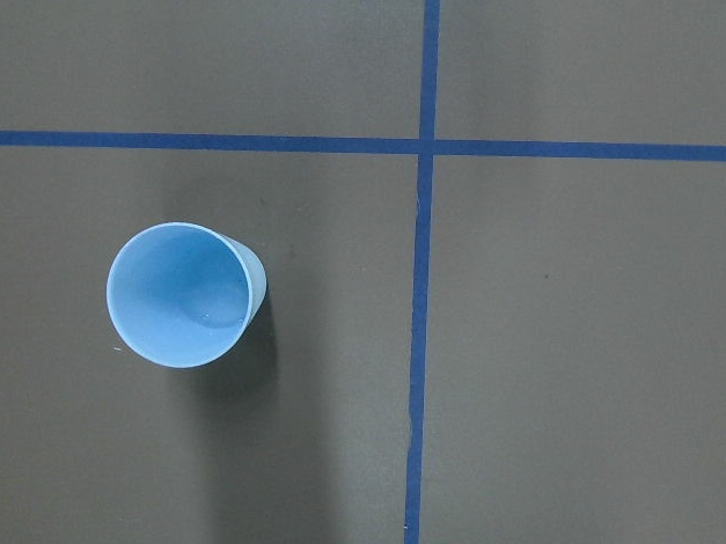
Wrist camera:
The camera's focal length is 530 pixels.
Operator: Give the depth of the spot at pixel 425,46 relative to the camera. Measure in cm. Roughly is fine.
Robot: Its depth is about 35 cm.
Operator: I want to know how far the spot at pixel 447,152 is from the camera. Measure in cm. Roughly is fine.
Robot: 35 cm.
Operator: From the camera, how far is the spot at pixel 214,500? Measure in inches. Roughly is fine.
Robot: The spot at pixel 214,500 sits about 15 in away.
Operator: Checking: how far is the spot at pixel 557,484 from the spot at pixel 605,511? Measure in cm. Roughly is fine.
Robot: 4 cm or so.
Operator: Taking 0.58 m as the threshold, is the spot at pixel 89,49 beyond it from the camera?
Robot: nope
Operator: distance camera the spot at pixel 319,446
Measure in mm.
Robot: About 370 mm from the camera.
